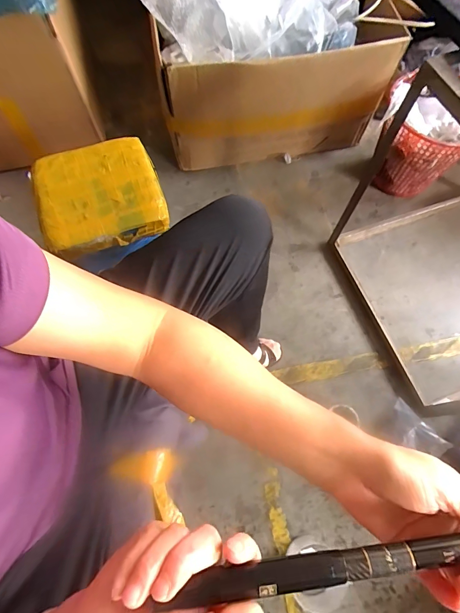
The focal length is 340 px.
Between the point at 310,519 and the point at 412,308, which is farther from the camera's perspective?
the point at 412,308

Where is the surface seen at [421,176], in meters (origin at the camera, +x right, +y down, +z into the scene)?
(0.545, -0.371, 0.973)

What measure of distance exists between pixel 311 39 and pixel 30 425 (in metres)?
1.030

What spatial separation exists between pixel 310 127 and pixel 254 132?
0.169 meters

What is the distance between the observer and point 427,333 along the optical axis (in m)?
0.922

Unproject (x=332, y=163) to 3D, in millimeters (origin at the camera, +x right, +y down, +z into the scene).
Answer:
(334, -466, 1105)

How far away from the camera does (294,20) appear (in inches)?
32.30

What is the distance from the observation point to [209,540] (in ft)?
0.746

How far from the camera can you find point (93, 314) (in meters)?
0.271

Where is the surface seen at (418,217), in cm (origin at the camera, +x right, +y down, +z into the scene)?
(57.8, -27.2, 104.7)

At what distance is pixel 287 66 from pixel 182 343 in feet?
2.683

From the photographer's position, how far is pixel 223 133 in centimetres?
93.8

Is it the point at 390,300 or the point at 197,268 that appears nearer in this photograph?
the point at 197,268

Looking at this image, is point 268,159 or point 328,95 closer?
point 328,95

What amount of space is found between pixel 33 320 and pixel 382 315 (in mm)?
909

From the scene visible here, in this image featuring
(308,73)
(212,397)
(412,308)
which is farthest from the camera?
(412,308)

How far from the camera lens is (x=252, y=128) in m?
0.932

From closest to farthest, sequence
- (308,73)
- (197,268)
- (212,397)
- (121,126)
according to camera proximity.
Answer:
(212,397)
(197,268)
(308,73)
(121,126)

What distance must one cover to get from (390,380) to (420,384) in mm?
75

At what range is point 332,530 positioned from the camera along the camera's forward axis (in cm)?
76.5

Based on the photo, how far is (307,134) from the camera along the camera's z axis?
1.008m

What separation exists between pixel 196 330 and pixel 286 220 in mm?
797

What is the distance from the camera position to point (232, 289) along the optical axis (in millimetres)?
500
